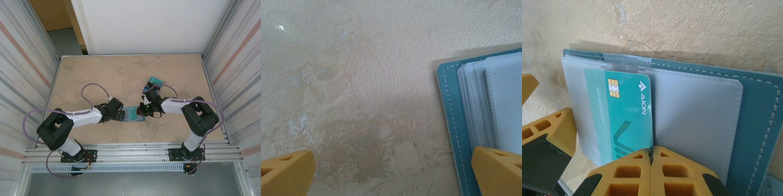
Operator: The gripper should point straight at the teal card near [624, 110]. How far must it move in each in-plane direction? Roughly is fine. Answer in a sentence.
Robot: To line the gripper up with the teal card near [624, 110], it should move 2 centimetres to the left and 2 centimetres up.
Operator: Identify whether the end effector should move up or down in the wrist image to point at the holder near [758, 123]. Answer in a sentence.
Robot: As shown by the wrist cam, the gripper reaches the holder near [758, 123] in aim by moving up.
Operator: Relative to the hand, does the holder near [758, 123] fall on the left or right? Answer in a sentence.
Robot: In this image, the holder near [758, 123] sits on the gripper's right.
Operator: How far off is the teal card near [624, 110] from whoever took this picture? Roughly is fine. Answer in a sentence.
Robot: Relative to the camera, the teal card near [624, 110] sits at a depth of 10 centimetres.
